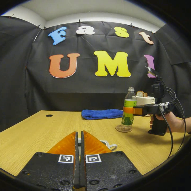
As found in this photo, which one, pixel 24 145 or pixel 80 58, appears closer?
pixel 24 145

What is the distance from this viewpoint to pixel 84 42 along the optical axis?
27.40 inches

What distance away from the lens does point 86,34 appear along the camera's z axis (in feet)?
2.274

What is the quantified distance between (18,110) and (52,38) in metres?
0.988

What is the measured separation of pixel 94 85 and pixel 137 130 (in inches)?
19.34

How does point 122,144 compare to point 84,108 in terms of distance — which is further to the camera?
point 84,108

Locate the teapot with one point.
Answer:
(111, 145)

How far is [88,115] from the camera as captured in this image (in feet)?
1.601

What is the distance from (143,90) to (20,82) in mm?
1152

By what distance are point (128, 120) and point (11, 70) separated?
0.950m

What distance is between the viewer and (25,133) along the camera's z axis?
0.213 metres

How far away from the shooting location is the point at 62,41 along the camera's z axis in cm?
68.9

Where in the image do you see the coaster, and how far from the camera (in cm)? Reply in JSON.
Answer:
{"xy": [123, 129], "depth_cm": 33.9}

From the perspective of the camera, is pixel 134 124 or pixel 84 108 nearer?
pixel 134 124

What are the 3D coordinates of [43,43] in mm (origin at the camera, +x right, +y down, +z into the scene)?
(-553, -699, 651)

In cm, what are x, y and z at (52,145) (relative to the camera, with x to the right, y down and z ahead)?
(-12.4, 18.1, 19.3)

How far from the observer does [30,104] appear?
0.620 m

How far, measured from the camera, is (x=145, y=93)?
0.554 meters

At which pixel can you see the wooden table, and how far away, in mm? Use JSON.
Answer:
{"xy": [36, 132], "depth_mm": 244}

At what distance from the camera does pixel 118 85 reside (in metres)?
0.691
